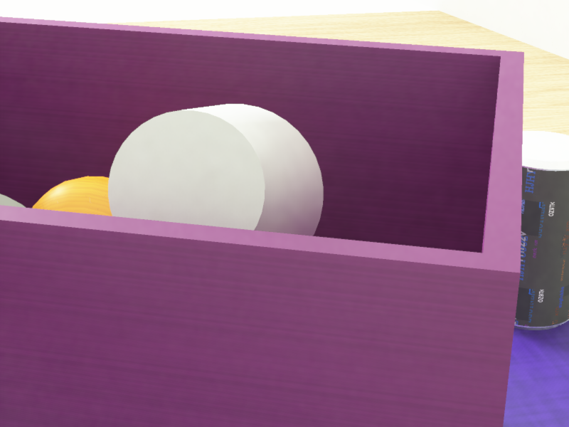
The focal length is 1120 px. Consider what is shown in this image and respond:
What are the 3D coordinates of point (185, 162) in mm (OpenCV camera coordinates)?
(-37, -19, 420)

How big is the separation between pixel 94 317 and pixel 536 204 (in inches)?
16.10

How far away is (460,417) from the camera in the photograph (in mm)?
362

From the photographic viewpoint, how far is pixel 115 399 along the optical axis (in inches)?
15.23

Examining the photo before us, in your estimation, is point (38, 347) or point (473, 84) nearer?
point (38, 347)

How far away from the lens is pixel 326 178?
60.9 cm

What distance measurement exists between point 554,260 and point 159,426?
1.342 ft

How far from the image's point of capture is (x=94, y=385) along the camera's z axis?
38.6 cm

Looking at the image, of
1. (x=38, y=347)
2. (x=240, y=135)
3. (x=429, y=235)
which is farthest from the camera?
(x=429, y=235)

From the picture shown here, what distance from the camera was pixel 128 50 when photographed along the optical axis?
23.73 inches

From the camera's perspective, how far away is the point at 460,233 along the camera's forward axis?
606 mm

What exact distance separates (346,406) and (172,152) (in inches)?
4.67

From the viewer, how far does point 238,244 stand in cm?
35.4

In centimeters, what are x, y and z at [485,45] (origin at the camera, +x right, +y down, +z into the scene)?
(86.5, -72.4, 480.6)

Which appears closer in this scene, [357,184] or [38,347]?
[38,347]

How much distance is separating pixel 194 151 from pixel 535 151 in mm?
360

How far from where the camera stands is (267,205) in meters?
0.424
